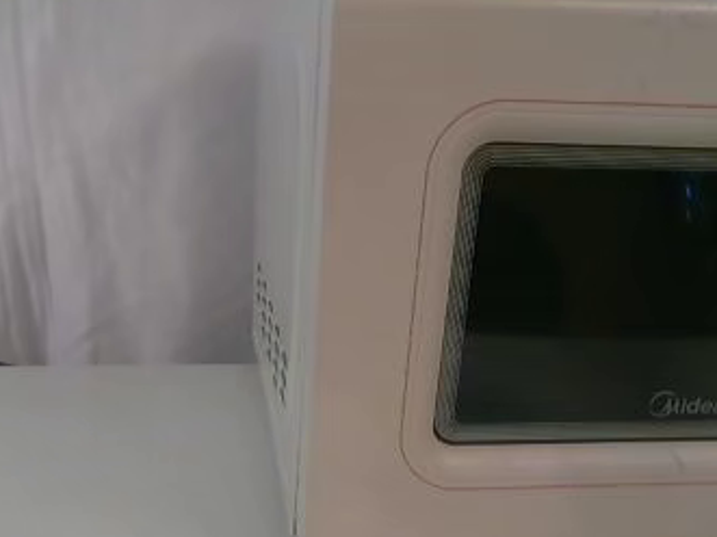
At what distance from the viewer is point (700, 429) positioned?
15.56 inches

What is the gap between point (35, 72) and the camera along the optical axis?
0.612 metres

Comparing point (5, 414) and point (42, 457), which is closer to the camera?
point (42, 457)

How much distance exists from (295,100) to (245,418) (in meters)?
0.240

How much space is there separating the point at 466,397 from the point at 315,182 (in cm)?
11.2

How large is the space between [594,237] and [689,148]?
4.7 cm

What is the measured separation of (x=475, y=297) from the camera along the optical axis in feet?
1.148

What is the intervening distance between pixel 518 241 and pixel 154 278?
15.28 inches

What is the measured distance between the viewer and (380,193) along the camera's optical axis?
323 mm

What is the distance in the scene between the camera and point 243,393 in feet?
1.911

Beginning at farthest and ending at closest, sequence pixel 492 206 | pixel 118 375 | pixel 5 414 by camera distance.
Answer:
1. pixel 118 375
2. pixel 5 414
3. pixel 492 206

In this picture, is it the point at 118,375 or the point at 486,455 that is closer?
the point at 486,455

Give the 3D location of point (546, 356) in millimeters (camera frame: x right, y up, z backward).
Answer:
(78, -37, -366)

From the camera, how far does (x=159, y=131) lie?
638 millimetres

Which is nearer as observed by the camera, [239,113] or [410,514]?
[410,514]

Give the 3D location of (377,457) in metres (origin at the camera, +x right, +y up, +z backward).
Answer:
(0.008, -0.080, -0.359)

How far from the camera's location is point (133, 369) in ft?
2.001

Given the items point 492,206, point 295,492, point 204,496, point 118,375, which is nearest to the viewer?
point 492,206

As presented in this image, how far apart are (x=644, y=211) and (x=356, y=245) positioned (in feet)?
0.383

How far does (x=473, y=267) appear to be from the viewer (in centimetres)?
34.5

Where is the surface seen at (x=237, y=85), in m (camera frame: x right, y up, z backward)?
(-0.090, 0.133, -0.640)

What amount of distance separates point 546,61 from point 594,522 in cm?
20.5

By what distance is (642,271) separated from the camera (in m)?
0.363
